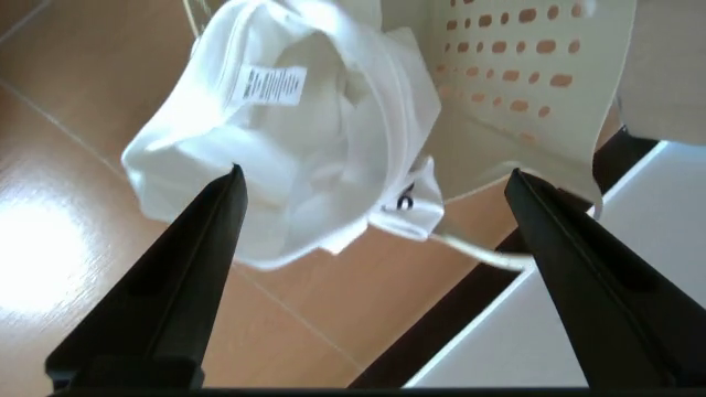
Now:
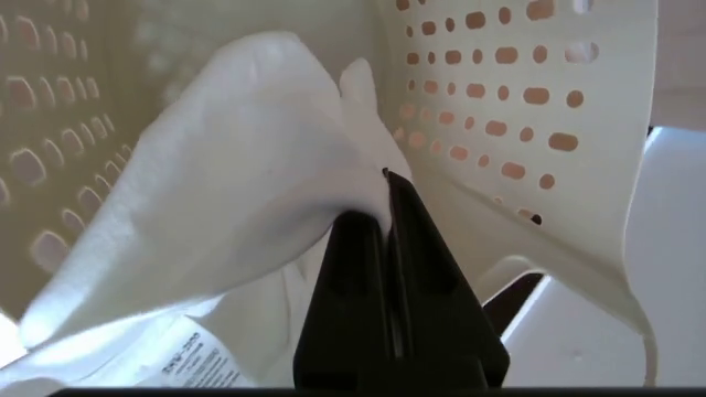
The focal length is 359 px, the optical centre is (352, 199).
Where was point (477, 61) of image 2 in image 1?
[503, 22]
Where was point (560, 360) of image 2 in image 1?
[543, 328]
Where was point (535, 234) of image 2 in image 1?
[529, 148]
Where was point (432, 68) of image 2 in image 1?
[470, 34]
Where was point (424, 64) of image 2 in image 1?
[460, 29]
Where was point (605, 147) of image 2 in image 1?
[596, 85]
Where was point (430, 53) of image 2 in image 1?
[467, 19]
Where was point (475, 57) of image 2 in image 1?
[503, 19]
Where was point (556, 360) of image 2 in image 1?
[539, 327]
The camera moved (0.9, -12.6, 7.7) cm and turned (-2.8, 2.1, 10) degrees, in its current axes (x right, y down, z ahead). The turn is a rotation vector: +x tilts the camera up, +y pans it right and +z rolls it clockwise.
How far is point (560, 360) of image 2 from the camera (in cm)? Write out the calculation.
Match in image 1: (543, 328)
Lens distortion: small
With the camera's turn undone = (543, 328) rotated by (2.8, -2.1, -10) degrees = (541, 274)
Parallax in y = 274 - 360 = -86 px
Pixels from centre = 274 - 199 = 75 px
Depth = (focal length * move down - pixels from centre * move ahead) / parallax = (359 * (-12.6) - 75 * 7.7) / (-86) = (-4523.4 - 577.5) / (-86) = -5100.9 / (-86) = 59.3 cm
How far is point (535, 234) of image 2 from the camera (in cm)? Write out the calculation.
Match in image 1: (529, 148)
Lens distortion: small
With the camera's turn undone = (529, 148) rotated by (2.8, -2.1, -10) degrees = (502, 102)
Parallax in y = 102 - 234 = -132 px
Pixels from centre = 102 - 199 = -97 px
Depth = (focal length * move down - pixels from centre * move ahead) / parallax = (359 * (-12.6) - (-97) * 7.7) / (-132) = (-4523.4 - (-746.9)) / (-132) = -3776.5 / (-132) = 28.6 cm
